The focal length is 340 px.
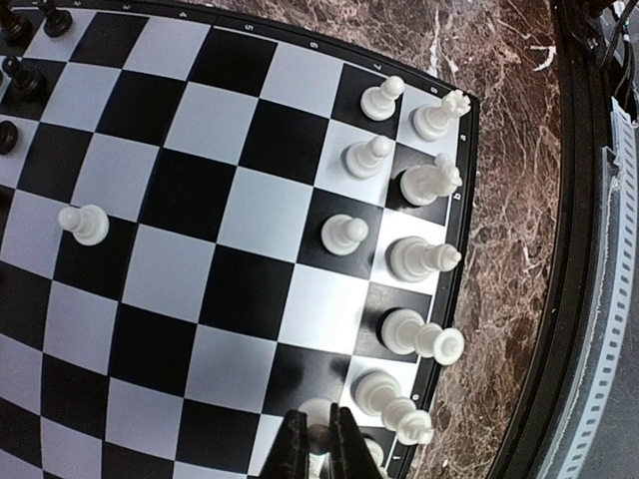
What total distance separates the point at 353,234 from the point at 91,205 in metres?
0.10

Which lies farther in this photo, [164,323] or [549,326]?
[549,326]

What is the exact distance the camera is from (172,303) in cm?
12.2

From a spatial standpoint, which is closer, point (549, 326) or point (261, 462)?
point (261, 462)

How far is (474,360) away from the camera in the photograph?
167 mm

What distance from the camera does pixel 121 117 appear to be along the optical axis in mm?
122

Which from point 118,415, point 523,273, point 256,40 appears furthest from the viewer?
point 523,273

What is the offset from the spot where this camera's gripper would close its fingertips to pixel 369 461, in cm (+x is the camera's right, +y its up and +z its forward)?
(1.0, 0.7, -3.0)

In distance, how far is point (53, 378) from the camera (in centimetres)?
10.8

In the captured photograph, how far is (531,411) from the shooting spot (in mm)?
175

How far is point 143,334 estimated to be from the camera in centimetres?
11.9

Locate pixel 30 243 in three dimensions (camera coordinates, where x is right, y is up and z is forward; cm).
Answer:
(-11.7, -0.1, 11.0)

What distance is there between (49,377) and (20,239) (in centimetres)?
6.0

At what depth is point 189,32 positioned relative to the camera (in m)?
0.13

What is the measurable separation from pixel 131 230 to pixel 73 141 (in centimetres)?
4.9

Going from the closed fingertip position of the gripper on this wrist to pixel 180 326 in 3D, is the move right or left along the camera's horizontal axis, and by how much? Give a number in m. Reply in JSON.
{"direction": "left", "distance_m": 0.052}

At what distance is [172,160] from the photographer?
0.413 ft

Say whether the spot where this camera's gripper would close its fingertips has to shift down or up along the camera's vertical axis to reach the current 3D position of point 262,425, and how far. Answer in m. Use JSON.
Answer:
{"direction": "down", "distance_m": 0.021}

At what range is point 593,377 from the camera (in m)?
0.19

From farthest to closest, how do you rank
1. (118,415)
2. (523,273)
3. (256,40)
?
1. (523,273)
2. (256,40)
3. (118,415)

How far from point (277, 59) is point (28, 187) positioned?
0.405 feet

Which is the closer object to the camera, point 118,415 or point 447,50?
point 118,415

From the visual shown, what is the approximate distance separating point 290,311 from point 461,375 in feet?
0.35

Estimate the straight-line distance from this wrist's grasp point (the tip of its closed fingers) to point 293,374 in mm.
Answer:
39

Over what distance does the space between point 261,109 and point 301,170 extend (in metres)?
0.03

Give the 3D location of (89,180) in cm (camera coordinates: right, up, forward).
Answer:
(-9.0, 2.5, 11.8)

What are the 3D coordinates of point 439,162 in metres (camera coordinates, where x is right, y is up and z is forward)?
(0.049, 0.030, 0.123)
